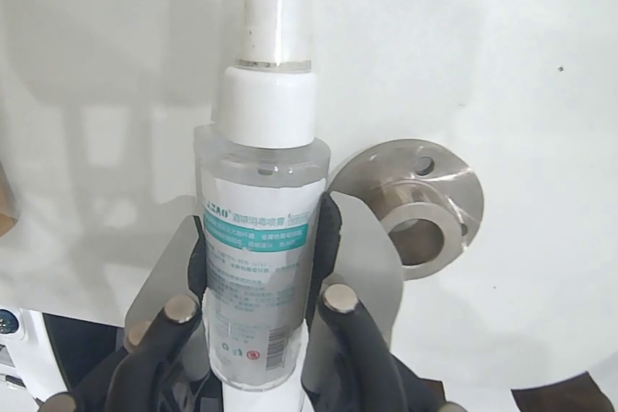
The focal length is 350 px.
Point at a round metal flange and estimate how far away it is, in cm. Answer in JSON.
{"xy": [423, 194], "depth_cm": 11.1}
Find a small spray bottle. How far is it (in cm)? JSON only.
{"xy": [263, 165], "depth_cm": 9.0}
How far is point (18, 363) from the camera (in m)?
0.665
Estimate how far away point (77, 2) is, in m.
0.110
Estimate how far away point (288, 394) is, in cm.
65.4
